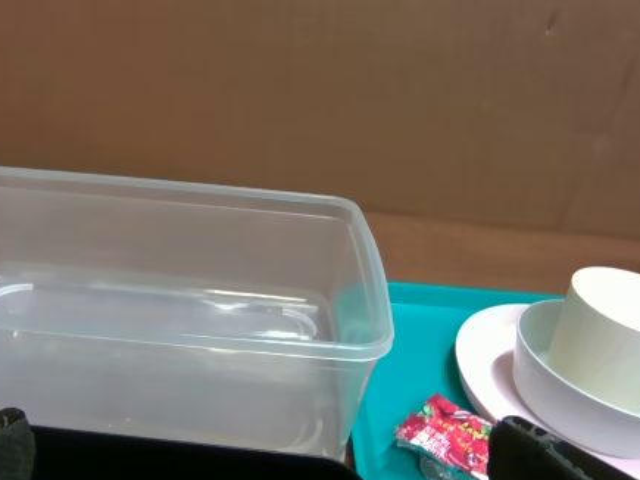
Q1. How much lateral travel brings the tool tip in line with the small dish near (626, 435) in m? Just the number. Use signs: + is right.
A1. 0.212

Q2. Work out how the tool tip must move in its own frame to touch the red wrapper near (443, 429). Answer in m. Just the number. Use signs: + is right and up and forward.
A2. (0.111, -0.145, 0.147)

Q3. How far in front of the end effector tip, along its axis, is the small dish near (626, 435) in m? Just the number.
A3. 0.134

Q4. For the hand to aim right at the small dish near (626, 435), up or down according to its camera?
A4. down

